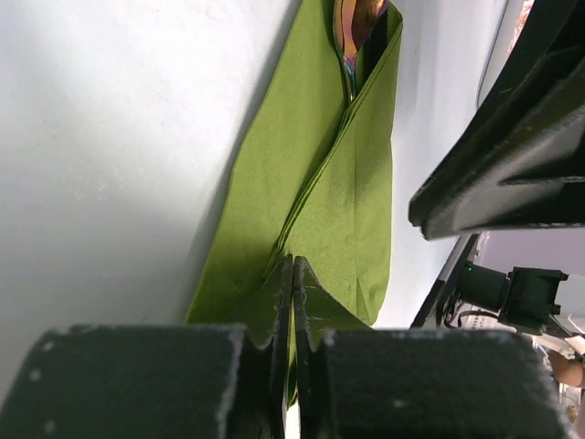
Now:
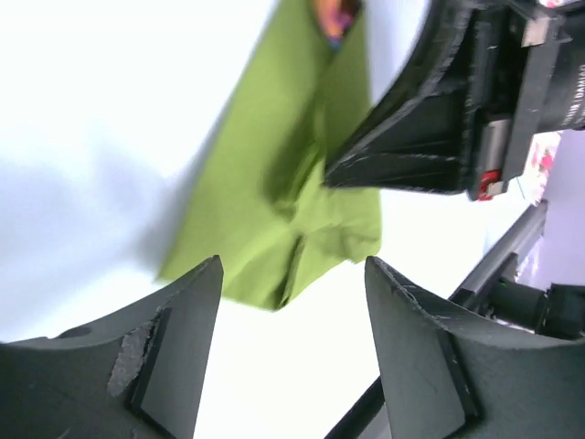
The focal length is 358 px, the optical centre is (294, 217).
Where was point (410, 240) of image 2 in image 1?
[404, 261]
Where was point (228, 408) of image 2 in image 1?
out of view
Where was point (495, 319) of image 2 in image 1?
[461, 302]
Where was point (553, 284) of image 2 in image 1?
[515, 268]
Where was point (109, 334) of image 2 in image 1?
on the gripper
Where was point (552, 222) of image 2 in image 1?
hidden
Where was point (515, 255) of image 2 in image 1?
[477, 238]
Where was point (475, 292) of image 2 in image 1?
[445, 281]
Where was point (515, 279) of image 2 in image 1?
[474, 258]
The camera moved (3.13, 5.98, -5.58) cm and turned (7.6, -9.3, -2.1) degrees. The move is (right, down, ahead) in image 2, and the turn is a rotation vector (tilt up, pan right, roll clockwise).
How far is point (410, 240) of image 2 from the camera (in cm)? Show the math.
In image 1: (404, 261)
Lens distortion: small
Corrected for the turn = (404, 261) rotated by (-7.6, 9.3, 2.1) degrees = (473, 321)
Shift in y = 321 − 240 = 81 px
Pixels from centre = 321 − 217 = 104 px
Depth = (focal length × move down − pixels from centre × move ahead) / shift = (358 × 5.98 − 104 × (-5.58)) / 81 = (2140.84 − (-580.32)) / 81 = 2721.16 / 81 = 33.6 cm
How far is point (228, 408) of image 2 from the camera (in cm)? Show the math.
In image 1: out of view, so can't triangulate
Depth by eye ≈ 20.8 cm
